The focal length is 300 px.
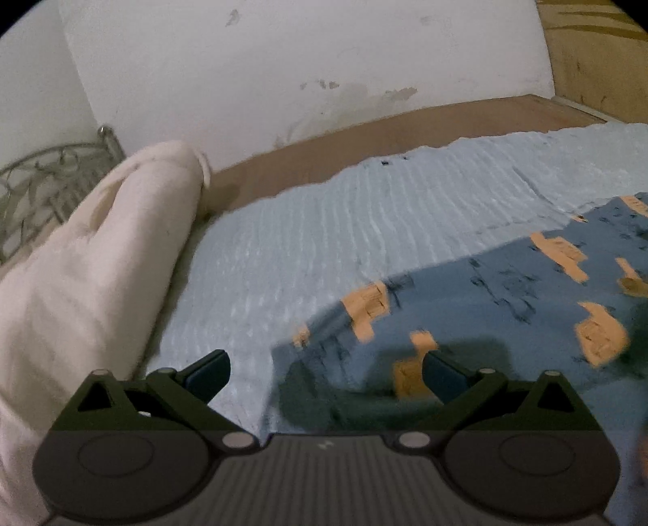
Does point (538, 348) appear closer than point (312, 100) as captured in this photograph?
Yes

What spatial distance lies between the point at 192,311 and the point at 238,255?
0.392ft

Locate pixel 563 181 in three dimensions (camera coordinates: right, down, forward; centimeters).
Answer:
(33.7, -14.0, 31.8)

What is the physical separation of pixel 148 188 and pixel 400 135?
0.746 metres

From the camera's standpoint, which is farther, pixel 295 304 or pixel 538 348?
pixel 295 304

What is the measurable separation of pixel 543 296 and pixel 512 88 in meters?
1.373

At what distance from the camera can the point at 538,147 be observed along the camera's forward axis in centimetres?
39.9

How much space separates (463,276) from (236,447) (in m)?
0.252

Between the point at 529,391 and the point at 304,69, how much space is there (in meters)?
1.383

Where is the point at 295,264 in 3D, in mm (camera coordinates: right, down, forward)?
(-44, -18, 389)

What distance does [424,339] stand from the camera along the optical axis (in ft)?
0.725

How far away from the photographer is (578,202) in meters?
0.280

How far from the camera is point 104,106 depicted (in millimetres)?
1118

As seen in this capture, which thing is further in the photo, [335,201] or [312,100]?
[312,100]

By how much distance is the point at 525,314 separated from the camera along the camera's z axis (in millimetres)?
195

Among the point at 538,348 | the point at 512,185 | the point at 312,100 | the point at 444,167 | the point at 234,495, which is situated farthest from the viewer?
the point at 312,100

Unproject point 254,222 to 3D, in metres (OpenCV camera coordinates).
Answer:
(-0.138, -0.103, 0.535)

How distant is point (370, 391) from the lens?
0.653 feet

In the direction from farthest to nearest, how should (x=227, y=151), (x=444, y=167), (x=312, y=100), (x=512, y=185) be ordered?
(x=227, y=151), (x=312, y=100), (x=444, y=167), (x=512, y=185)

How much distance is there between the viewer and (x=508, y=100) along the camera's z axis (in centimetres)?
94.0

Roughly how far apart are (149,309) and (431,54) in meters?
1.363

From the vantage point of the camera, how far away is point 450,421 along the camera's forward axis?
66 mm

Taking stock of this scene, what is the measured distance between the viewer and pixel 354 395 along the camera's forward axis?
19.2 cm
